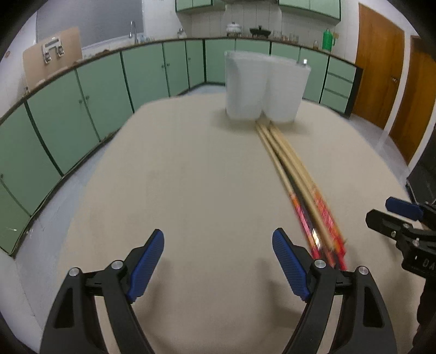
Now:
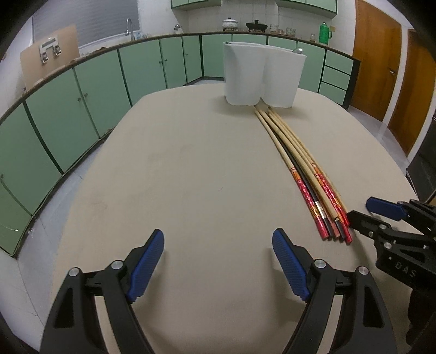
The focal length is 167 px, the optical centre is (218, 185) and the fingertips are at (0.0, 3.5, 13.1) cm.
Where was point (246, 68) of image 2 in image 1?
[248, 82]
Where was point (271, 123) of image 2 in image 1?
[272, 140]
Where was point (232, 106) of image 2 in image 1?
[233, 120]
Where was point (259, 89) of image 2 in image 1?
[261, 103]
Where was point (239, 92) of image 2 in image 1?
[240, 106]
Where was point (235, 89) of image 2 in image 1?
[236, 102]
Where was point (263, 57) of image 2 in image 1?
[265, 70]
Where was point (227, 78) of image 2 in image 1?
[229, 91]
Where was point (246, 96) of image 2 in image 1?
[247, 110]
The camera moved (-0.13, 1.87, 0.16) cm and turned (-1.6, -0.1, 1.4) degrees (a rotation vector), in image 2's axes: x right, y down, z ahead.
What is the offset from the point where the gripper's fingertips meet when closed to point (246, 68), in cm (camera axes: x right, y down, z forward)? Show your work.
In image 1: (248, 82)
Lens distortion: too large to triangulate
Depth ≈ 22.7 cm
Right of the camera ≈ 4.8 cm
Down from the camera ≈ -19.6 cm
Offset = (right, down, depth) - fingertips = (4.8, -19.6, 22.7) - (0.0, 3.5, 13.1) = (4.8, -23.1, 9.6) cm
If I closed now, would that point be between the fingertips? no
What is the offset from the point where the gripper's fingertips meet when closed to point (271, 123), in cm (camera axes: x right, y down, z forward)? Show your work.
In image 1: (272, 140)
Lens distortion: too large to triangulate
Depth ≈ 23.5 cm
Right of the camera ≈ 8.2 cm
Down from the camera ≈ -9.5 cm
Offset = (right, down, depth) - fingertips = (8.2, -9.5, 23.5) - (0.0, 3.5, 13.1) = (8.2, -13.0, 10.4) cm
If I closed now, would that point be between the fingertips? no
